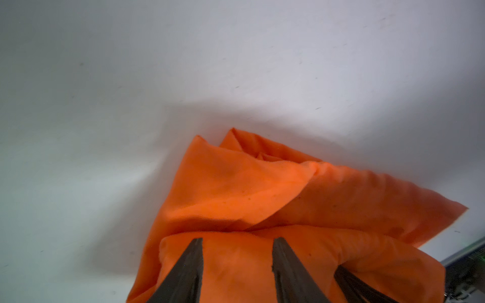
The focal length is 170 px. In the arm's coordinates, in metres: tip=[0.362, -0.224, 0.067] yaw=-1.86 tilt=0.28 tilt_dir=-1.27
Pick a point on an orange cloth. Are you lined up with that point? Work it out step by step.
Orange cloth: at (250, 187)
Where the gripper would land: (231, 213)
Error right in the picture: about 0.011 m
Error up in the picture: about 0.021 m
Picture right, in the arm's axes = (cos(yaw), sin(yaw)) = (cos(-1.86), sin(-1.86)) = (-0.285, -0.958)
Picture up, in the arm's axes = (-sin(yaw), cos(yaw)) = (0.958, -0.285)
Move = error right * picture right + error up * picture up = 0.011 * (-0.285, -0.958) + 0.021 * (0.958, -0.285) = (0.017, -0.017) m
Target = tip + move = (0.362, -0.224) + (0.017, -0.017) = (0.379, -0.241) m
Length of the move = sqrt(0.017^2 + (-0.017)^2) = 0.024 m
Lined up (within 0.02 m)? 0.024 >= 0.02, so no
